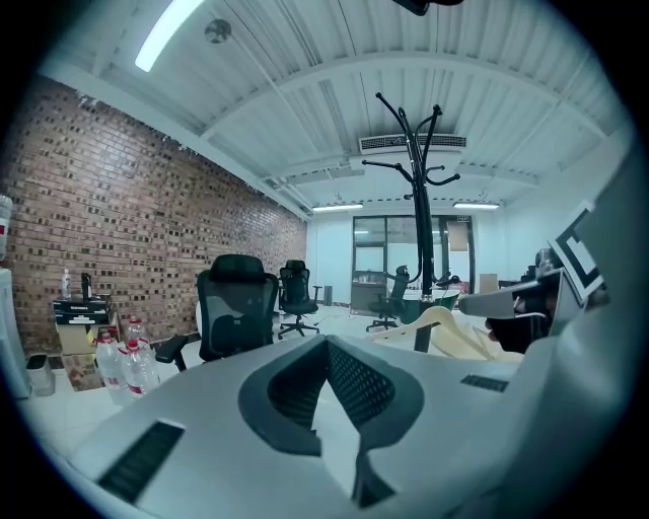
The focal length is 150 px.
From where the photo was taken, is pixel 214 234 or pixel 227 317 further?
pixel 214 234

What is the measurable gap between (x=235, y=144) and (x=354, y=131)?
300.9cm

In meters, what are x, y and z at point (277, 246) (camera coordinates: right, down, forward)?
(-1.836, -0.425, 5.586)

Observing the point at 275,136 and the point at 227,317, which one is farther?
the point at 275,136

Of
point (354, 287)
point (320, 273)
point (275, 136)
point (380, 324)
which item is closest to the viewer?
point (275, 136)

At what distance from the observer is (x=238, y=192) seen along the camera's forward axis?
3752 millimetres

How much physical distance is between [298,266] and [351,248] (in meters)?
3.688

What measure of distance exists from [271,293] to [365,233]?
6.745 m

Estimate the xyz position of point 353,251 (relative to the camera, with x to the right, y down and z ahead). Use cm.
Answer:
(132.7, -31.2, 753.4)

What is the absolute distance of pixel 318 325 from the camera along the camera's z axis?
4624 millimetres

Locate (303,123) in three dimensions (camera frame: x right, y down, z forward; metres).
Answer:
(-0.498, -2.951, 2.705)

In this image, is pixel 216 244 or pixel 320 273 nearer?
pixel 216 244

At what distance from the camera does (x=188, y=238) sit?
249.4 cm

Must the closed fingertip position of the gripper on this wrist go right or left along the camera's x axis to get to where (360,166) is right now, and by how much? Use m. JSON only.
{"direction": "right", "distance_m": 0.837}

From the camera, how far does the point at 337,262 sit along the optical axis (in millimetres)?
7543

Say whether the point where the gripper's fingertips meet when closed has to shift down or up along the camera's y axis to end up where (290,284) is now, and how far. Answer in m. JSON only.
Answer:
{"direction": "down", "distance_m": 0.681}

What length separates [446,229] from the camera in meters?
6.144

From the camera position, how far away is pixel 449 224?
6.089m

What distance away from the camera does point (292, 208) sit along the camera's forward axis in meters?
6.395

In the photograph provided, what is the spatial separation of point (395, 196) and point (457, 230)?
3493 millimetres

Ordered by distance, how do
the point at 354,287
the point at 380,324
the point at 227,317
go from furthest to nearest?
the point at 354,287 → the point at 380,324 → the point at 227,317

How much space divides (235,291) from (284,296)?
2924 mm

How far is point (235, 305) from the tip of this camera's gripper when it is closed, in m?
1.518

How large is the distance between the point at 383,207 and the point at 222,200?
6283 mm

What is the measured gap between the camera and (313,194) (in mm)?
6144

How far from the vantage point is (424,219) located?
0.658m

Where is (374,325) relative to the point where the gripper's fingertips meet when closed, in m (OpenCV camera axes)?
(1.452, 2.009, 4.238)
